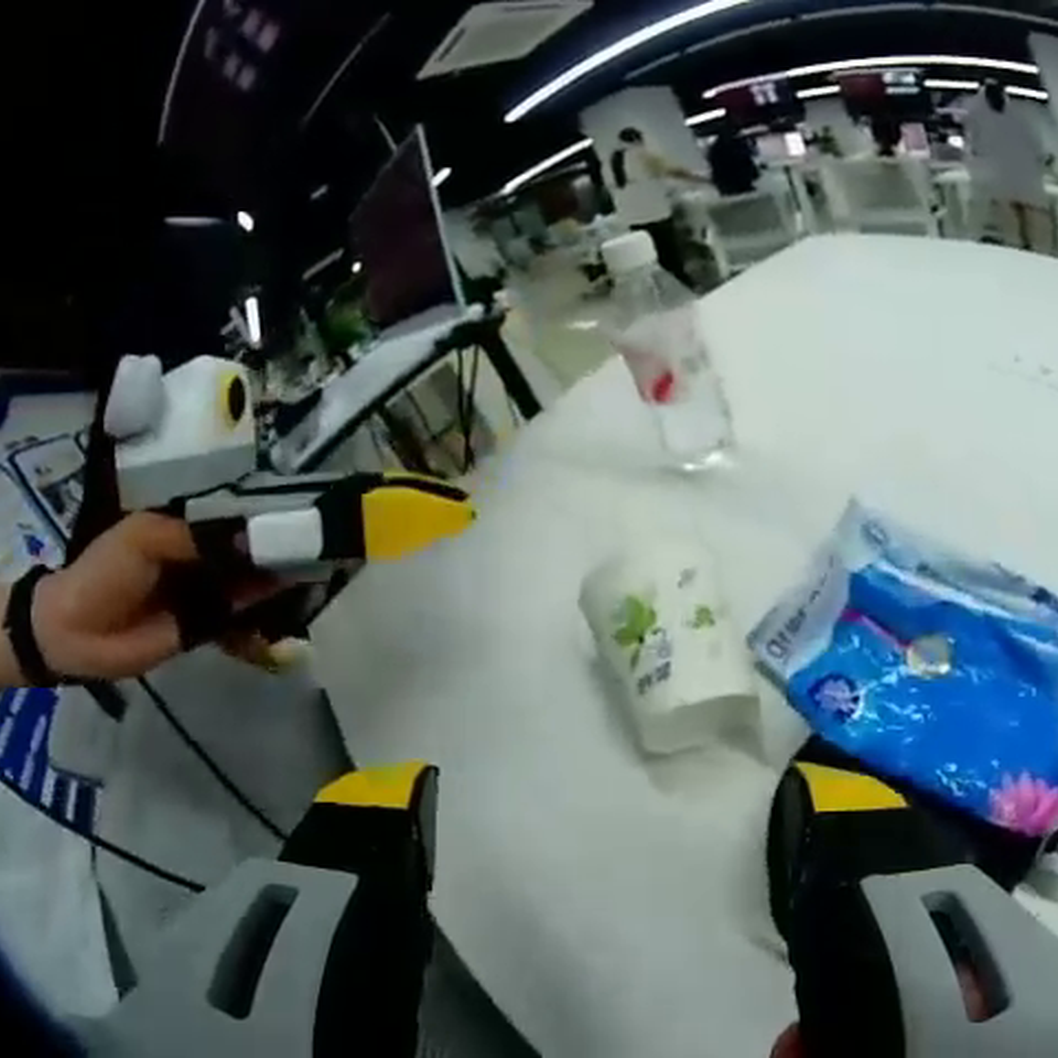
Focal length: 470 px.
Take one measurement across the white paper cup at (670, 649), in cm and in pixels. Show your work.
Physical size ≈ 5.6 cm
Endpoints: (611, 672), (733, 627)
Apparent size = √((733 − 611)² + (672 − 627)²) = 130 px
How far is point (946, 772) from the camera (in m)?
0.113
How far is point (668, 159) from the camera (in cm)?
219.6
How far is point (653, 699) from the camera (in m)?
0.175
